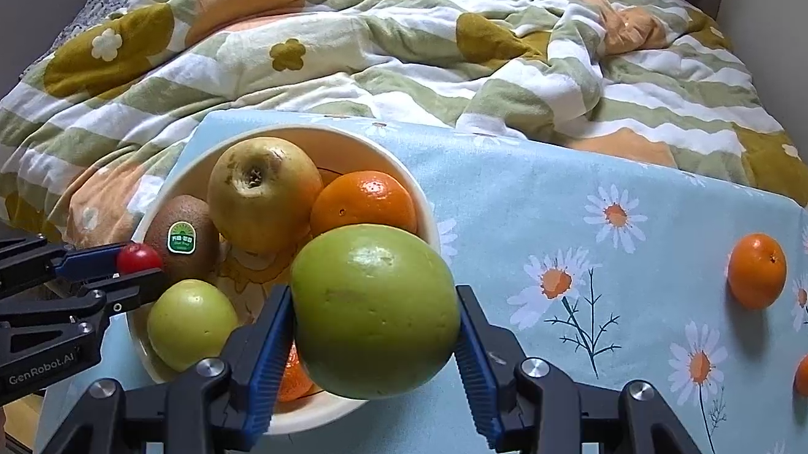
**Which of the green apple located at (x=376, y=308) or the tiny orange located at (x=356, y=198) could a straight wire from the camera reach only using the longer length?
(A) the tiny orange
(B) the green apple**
A

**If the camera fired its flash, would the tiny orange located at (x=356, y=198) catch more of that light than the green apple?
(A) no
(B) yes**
A

